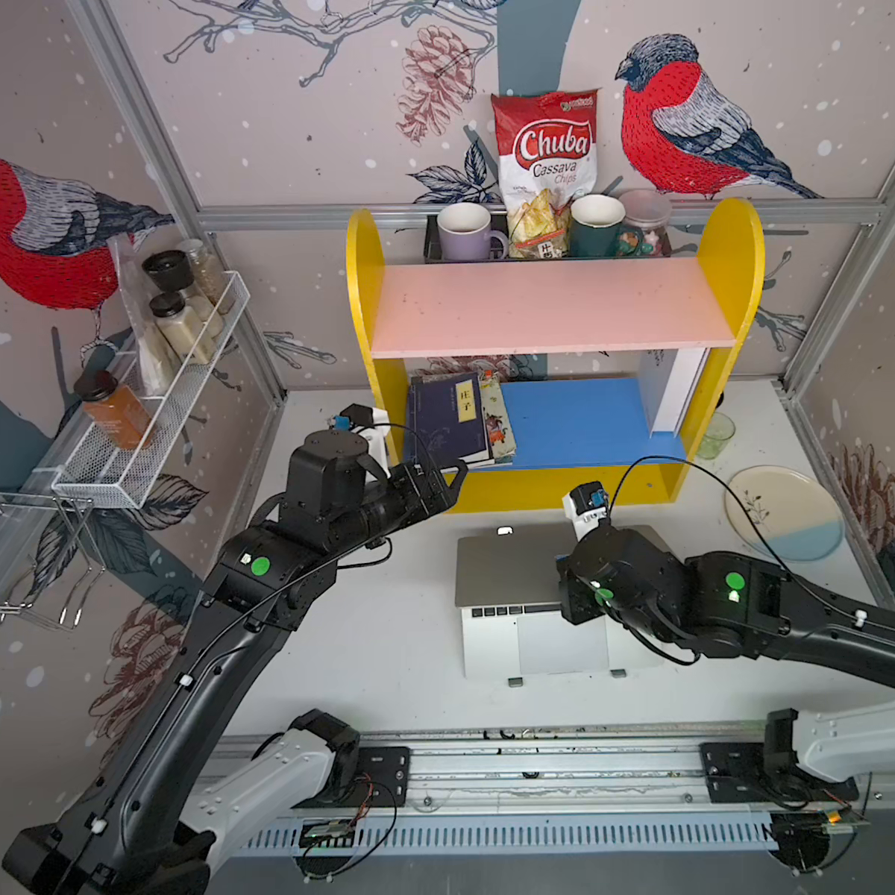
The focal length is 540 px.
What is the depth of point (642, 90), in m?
0.842
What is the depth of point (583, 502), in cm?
59.2
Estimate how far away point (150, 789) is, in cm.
37.8
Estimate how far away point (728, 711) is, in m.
0.811
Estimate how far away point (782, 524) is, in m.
1.002
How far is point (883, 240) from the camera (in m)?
0.965
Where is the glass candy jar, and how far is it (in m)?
(647, 210), 0.858 m
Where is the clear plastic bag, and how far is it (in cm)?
(154, 368), 71.3 cm
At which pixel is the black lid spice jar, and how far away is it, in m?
(166, 271), 0.782 m
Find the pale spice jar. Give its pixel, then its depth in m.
(177, 322), 0.769 m
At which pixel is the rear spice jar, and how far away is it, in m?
(210, 274), 0.861 m
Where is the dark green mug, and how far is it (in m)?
(595, 224), 0.808 m
